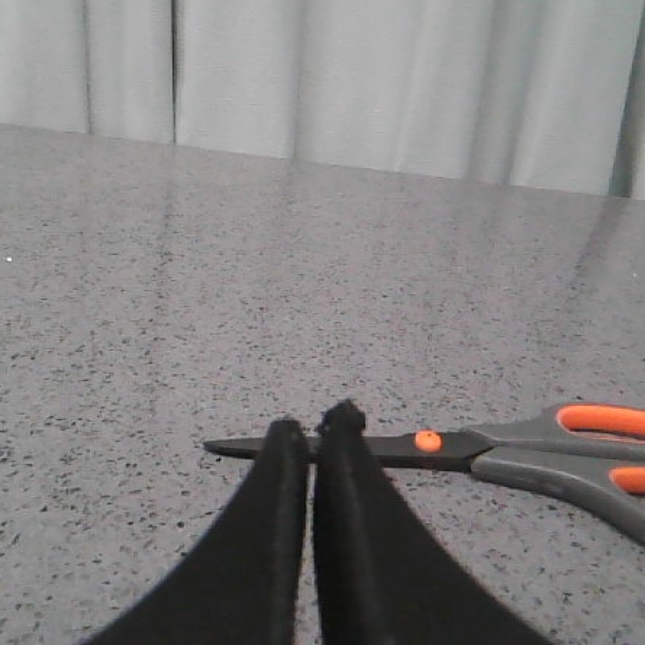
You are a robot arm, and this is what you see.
gripper advance to level with the scissors at (547, 458) ... 0.122 metres
the scissors at (547, 458) side relative to gripper (left/right) ... right
